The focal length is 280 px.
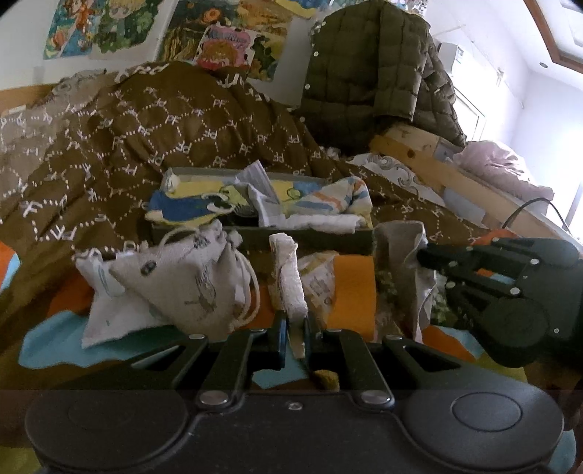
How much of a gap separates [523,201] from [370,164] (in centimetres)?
42.2

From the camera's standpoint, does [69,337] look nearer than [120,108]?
Yes

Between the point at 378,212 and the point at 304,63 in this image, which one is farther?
the point at 304,63

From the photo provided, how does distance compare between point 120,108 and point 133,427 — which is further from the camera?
point 120,108

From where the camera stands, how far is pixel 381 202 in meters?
0.60

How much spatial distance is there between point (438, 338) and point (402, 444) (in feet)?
1.01

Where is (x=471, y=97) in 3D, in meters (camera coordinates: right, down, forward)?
(1.322, -1.061, 1.525)

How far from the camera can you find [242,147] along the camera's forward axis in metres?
0.65

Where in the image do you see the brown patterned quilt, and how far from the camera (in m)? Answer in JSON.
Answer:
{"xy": [145, 138], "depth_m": 0.500}

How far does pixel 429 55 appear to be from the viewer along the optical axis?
80.5 cm

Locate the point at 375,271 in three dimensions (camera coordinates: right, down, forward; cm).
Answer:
(8.7, 3.5, 27.3)

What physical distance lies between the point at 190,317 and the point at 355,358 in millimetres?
149

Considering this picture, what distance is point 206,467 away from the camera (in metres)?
0.04

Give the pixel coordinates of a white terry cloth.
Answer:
[288, 278]

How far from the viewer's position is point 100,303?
0.562 ft

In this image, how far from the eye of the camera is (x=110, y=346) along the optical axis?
16.3cm

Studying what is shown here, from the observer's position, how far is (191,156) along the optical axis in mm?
571

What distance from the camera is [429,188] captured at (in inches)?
25.63

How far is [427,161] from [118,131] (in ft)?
2.56
